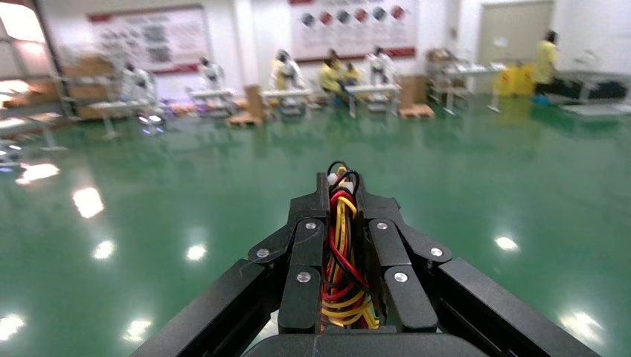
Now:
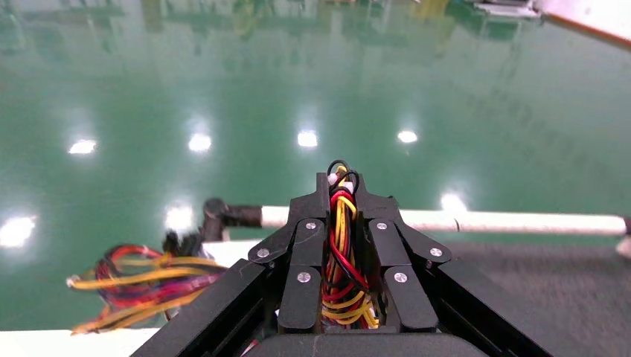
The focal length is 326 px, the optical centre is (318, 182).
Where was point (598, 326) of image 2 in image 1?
out of view
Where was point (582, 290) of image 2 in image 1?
out of view
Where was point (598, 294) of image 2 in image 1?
out of view
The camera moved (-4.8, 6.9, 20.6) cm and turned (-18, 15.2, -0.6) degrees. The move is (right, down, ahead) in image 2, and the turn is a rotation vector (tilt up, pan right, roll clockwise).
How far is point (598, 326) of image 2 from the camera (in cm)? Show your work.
Same point in image 1: out of view, so can't triangulate
Depth ~ 41.2 cm
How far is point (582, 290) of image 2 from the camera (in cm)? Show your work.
Same point in image 1: out of view, so can't triangulate
Depth ~ 45.2 cm
